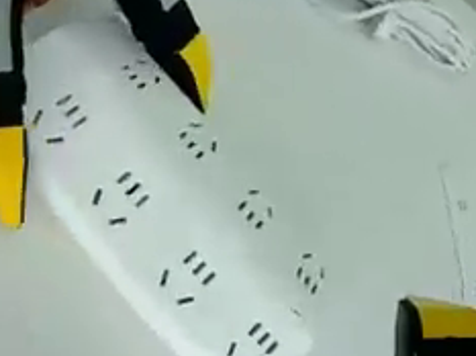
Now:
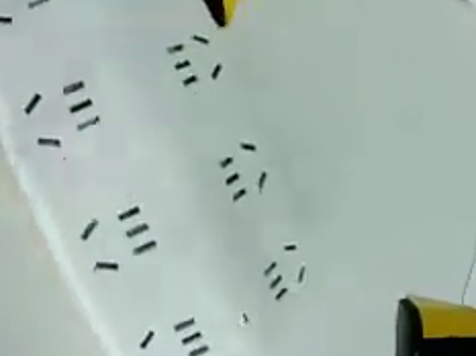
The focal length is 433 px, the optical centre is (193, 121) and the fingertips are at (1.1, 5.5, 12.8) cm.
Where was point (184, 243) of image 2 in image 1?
[233, 269]
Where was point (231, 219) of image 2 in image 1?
[259, 244]
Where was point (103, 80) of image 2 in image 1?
[142, 168]
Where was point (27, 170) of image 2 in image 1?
[104, 245]
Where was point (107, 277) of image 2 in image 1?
[187, 308]
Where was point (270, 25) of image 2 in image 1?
[235, 104]
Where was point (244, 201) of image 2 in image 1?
[263, 230]
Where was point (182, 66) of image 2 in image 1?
[191, 146]
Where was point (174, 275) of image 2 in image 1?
[234, 293]
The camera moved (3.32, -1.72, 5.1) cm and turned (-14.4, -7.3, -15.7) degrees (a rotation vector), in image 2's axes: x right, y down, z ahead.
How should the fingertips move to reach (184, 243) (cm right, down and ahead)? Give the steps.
Match in image 1: (233, 269)
Lens distortion: small
Without the rotation = (233, 269) rotated by (14.4, 7.3, 15.7) degrees = (260, 170)
Shift in x = 260 − 184 = 76 px
Pixels from centre = 260 − 193 = 67 px
Depth = (focal length × move right − pixels from centre × move ahead) ÷ shift = (433 × 3.32 − 67 × 5.1) ÷ 76 = (1437.56 − 341.7) ÷ 76 = 1095.86 ÷ 76 = 14.4 cm
Right of the camera = (x − centre x) × depth ÷ focal length = (184 − 193) × 14.4 ÷ 433 = -0.3 cm
Down from the camera = (y − centre y) × depth ÷ focal length = (243 − 121) × 14.4 ÷ 433 = 4.1 cm
From the fingertips = (right, down, depth) − fingertips = (-0.3, 4.1, 14.4) − (1.1, 5.5, 12.8) = (-1.4, -1.4, 1.6) cm
Between the fingers? no
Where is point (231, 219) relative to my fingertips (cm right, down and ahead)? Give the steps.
Match in image 1: (259, 244)
Lens distortion: small
Without the rotation = (259, 244) rotated by (14.4, 7.3, 15.7) degrees = (291, 155)
Shift in y = 155 − 219 = -64 px
Pixels from centre = 155 − 121 = 34 px
Depth = (focal length × move down − pixels from centre × move ahead) ÷ shift = (433 × (-1.72) − 34 × 5.1) ÷ (-64) = (-744.76 − 173.4) ÷ (-64) = -918.16 ÷ (-64) = 14.3 cm
Right of the camera = (x − centre x) × depth ÷ focal length = (231 − 193) × 14.3 ÷ 433 = 1.3 cm
Down from the camera = (y − centre y) × depth ÷ focal length = (219 − 121) × 14.3 ÷ 433 = 3.2 cm
From the fingertips = (right, down, depth) − fingertips = (1.3, 3.2, 14.3) − (1.1, 5.5, 12.8) = (0.2, -2.3, 1.5) cm
Between the fingers? no
